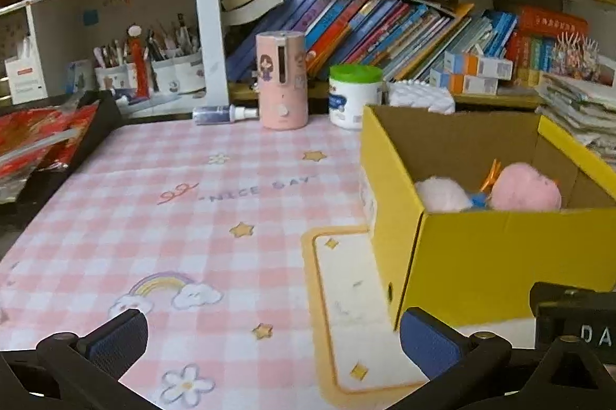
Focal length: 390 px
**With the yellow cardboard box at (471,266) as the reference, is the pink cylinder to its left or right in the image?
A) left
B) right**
A) left

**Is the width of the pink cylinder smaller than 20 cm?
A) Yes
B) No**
A) Yes

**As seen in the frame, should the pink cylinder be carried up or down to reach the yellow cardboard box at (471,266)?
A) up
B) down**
B) down

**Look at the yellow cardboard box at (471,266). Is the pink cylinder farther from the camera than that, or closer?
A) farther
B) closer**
A) farther

